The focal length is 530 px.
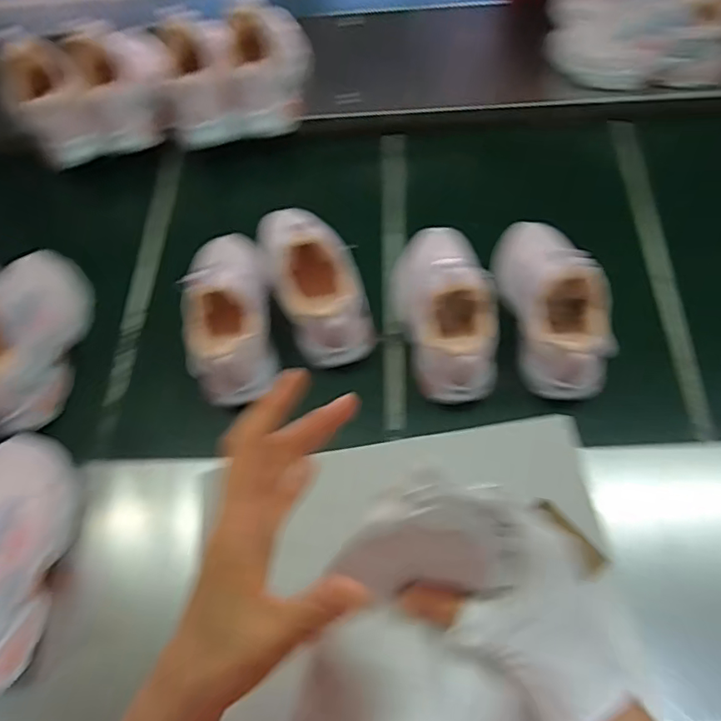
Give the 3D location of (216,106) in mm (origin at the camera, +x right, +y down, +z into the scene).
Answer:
(-184, -328, 744)

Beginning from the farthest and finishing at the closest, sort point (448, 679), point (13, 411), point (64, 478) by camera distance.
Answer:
point (13, 411) → point (64, 478) → point (448, 679)

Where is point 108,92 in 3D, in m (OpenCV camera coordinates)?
(-0.307, -0.325, 0.710)

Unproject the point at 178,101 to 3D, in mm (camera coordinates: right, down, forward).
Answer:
(-233, -331, 742)

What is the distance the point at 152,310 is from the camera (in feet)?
2.21

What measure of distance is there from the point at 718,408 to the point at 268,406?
106.9 centimetres

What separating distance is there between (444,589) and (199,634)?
0.374 feet

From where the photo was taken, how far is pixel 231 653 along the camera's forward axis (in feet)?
0.69

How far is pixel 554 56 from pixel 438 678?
804 mm

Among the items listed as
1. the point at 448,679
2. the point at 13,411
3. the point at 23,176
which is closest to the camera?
the point at 448,679

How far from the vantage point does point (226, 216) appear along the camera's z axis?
83.0 cm

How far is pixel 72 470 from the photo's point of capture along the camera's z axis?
0.53 metres

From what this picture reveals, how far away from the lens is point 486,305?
1.751ft

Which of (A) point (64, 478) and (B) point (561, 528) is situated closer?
(B) point (561, 528)

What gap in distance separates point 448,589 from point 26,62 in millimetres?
803

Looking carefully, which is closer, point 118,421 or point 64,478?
point 64,478

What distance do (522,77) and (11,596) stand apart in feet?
3.31

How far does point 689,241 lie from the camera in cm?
112.6

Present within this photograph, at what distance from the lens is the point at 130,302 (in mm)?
679

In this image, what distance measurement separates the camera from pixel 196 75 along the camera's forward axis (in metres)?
0.72

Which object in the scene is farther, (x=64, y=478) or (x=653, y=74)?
(x=653, y=74)

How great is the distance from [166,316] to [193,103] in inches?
11.45

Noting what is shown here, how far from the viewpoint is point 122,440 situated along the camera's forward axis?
23.48 inches
